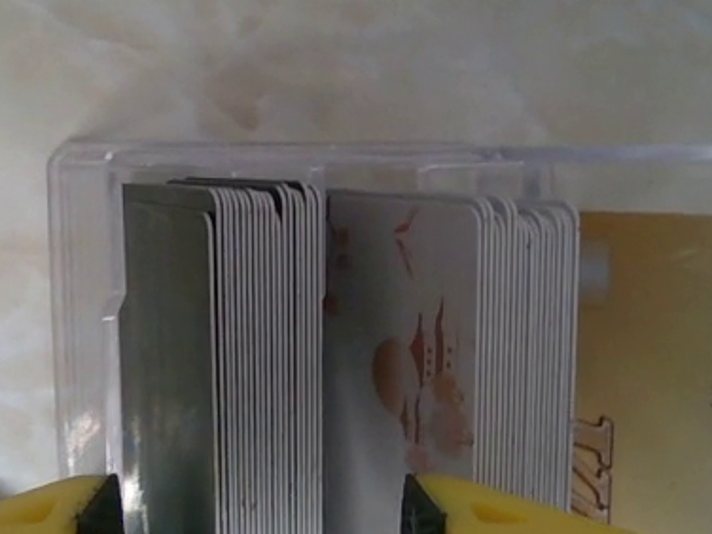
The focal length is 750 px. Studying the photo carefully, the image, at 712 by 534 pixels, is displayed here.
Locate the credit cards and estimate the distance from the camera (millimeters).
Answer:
(224, 413), 112 millimeters

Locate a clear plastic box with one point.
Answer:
[80,260]

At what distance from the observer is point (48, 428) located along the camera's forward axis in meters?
0.16

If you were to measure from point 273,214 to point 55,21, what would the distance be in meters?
0.08

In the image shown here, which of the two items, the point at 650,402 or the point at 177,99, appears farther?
the point at 177,99

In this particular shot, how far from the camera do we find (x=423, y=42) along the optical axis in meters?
0.17

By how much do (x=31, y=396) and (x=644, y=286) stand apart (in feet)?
0.42

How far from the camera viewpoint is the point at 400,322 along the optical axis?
12.1 centimetres

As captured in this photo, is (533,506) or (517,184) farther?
(517,184)

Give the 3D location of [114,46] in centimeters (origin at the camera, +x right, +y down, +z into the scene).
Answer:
(-5.2, -4.8, 15.5)

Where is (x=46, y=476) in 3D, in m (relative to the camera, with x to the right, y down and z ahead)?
(-0.071, 0.048, 0.165)

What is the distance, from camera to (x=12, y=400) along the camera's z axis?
161mm

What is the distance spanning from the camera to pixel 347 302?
133 millimetres

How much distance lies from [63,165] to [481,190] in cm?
9.5

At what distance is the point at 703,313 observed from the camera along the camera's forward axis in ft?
0.40

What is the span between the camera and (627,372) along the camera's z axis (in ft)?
0.42

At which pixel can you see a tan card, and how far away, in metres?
[686, 373], 0.124 metres

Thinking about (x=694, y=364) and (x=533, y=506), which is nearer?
(x=533, y=506)

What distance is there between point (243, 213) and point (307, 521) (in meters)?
0.05

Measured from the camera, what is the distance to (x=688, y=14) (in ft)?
0.60
